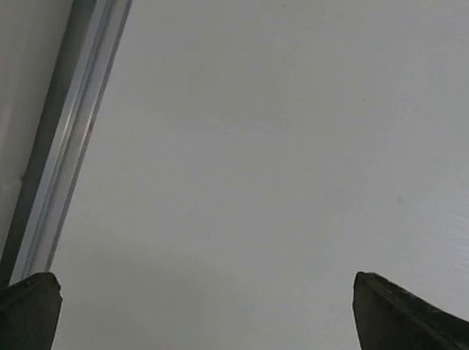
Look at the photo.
How far is the metal rail located at (69, 128) from where the fingertips are (cm)?
33.4 centimeters
